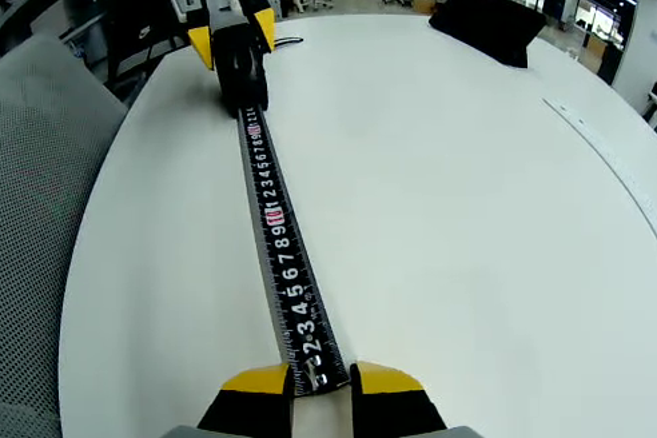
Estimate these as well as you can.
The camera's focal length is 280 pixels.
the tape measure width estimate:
26 millimeters
